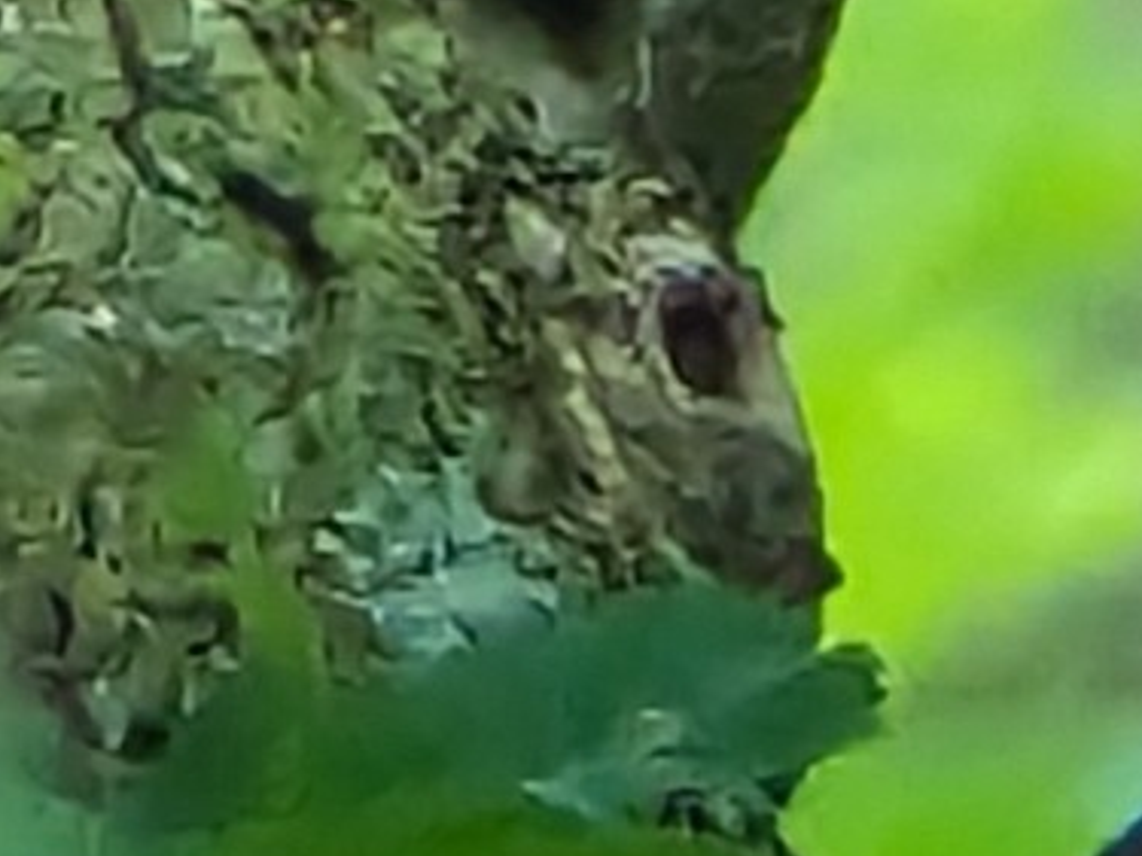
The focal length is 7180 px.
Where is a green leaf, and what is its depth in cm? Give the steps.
Position in the image: (546, 787)
Edge pixels: (153, 787), (854, 735)
Size in the image = √((854 − 153)² + (787 − 735)²) = 703 px
Physical size ≈ 6.4 cm
Depth = focal length × physical size ÷ size in the image = 7180 × 6.4 ÷ 703 = 65.4 cm
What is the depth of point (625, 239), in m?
0.814
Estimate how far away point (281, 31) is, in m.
0.787
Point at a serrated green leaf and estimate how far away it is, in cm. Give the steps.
Position in the image: (540, 714)
Edge pixels: (144, 787), (875, 671)
Size in the image = √((875 − 144)² + (787 − 671)²) = 740 px
Physical size ≈ 6.8 cm
Depth = focal length × physical size ÷ size in the image = 7180 × 6.8 ÷ 740 = 66.0 cm
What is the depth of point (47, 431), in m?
0.747
